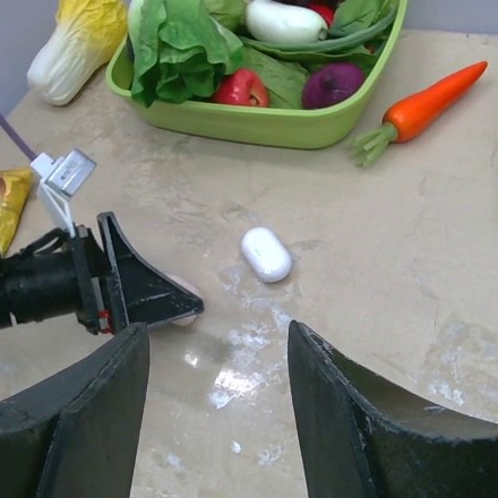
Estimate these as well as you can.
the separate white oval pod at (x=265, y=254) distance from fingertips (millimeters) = 320
